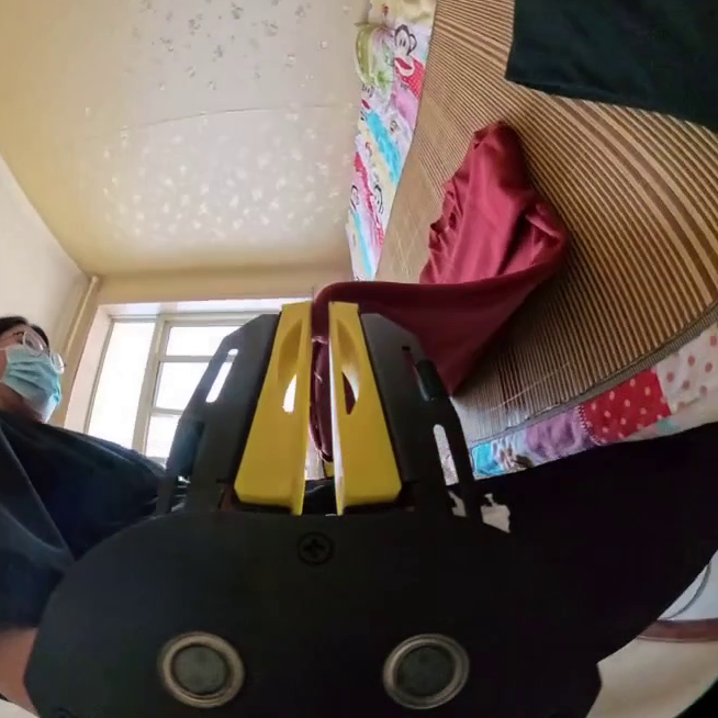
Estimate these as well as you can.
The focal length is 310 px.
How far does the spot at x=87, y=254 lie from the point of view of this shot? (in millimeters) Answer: Maybe 1860 mm.
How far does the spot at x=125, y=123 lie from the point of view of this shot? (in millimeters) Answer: Maybe 988 mm.
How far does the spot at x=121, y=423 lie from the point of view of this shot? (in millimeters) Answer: Maybe 2066 mm.
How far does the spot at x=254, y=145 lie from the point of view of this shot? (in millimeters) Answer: Maybe 1329 mm.
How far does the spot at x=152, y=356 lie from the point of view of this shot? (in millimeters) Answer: Maybe 2223 mm.
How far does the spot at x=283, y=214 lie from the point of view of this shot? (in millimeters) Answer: Maybe 1851 mm.
